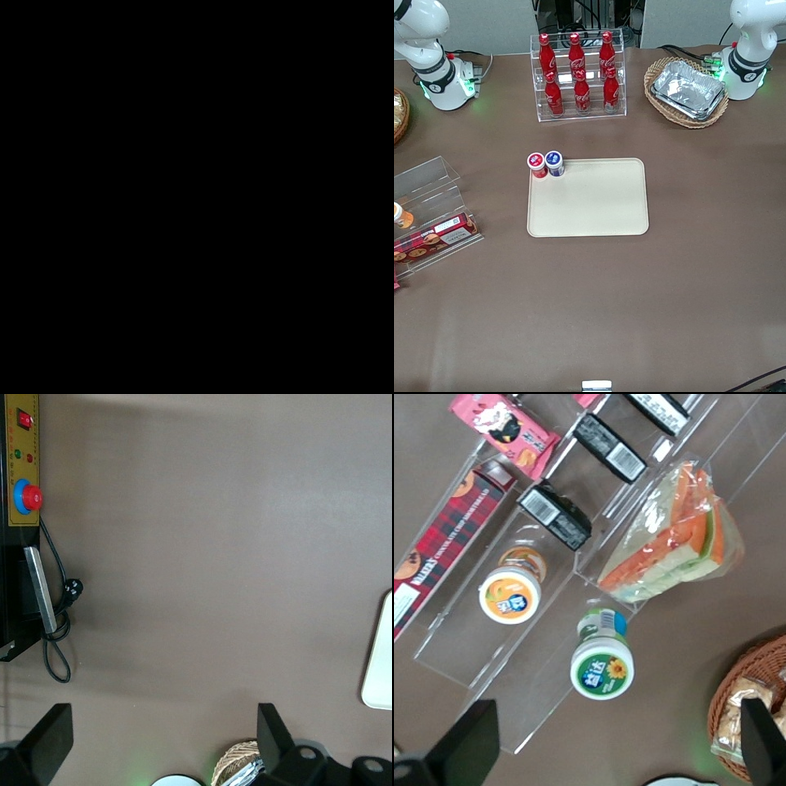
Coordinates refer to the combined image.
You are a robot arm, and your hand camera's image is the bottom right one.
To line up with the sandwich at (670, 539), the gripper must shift right.
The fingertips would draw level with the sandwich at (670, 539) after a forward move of 0.16 meters.
